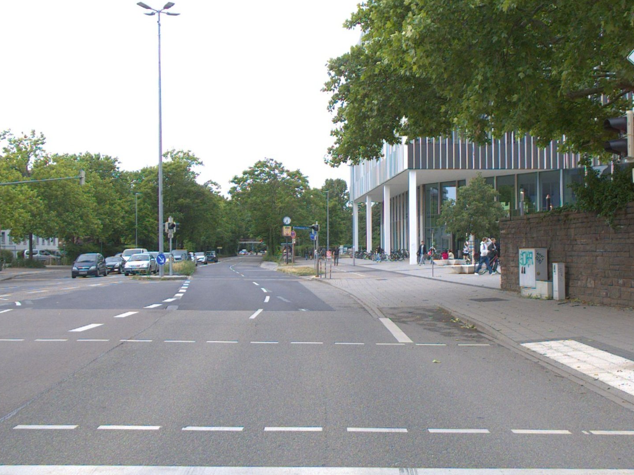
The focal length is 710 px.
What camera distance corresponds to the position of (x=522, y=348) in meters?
11.4

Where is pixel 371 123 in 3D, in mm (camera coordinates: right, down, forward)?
(1391, -2749, 18058)

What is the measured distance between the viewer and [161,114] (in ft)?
131

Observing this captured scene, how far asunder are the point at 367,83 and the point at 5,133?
156 ft

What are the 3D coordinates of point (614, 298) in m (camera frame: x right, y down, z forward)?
(7.11, 1.39, 16.89)

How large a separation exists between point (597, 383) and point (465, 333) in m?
5.29

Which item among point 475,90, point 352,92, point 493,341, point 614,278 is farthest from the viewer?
point 352,92

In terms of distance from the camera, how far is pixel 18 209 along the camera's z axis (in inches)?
2284

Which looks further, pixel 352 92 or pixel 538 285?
pixel 538 285

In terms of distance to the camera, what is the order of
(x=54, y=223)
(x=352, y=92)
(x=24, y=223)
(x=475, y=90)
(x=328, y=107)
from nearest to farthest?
(x=475, y=90) < (x=352, y=92) < (x=328, y=107) < (x=24, y=223) < (x=54, y=223)

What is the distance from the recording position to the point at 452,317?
55.5ft

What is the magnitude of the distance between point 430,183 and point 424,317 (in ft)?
204

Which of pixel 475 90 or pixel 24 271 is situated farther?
pixel 24 271

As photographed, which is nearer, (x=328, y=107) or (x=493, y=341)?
(x=493, y=341)

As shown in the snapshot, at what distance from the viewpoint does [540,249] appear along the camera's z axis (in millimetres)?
20155

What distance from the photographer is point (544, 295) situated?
19.6 metres

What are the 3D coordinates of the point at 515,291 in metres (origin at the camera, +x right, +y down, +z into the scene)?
(6.32, 1.64, 22.55)

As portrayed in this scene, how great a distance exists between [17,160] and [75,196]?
5.97 m

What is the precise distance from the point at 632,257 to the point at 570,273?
10.4 feet

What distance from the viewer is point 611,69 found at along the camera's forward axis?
11754mm

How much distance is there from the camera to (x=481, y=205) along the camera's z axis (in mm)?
46608

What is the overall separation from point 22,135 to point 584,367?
225ft

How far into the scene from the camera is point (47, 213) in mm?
68853
